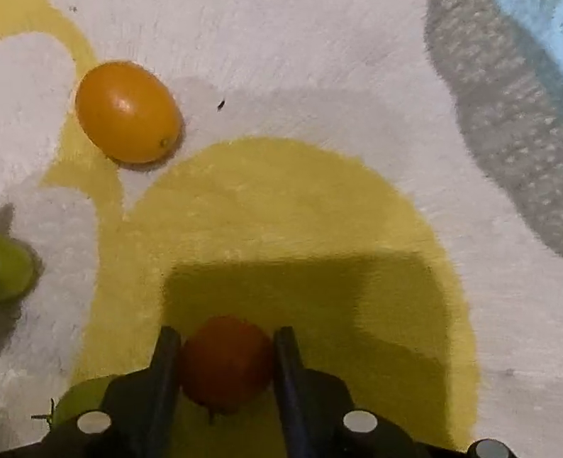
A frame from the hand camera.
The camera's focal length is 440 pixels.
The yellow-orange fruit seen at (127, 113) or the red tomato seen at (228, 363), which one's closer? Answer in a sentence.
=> The red tomato is nearer the lens.
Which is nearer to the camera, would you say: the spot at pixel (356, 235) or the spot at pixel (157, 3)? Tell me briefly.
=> the spot at pixel (356, 235)
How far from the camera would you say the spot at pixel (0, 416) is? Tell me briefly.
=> Roughly 0.140 m.
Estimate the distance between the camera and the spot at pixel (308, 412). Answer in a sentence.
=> I'd estimate 0.082 m.
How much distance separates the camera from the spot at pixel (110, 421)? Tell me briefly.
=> About 0.073 m.
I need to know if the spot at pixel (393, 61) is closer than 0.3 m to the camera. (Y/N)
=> Y
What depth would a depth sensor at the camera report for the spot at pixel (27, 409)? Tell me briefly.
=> About 0.139 m.
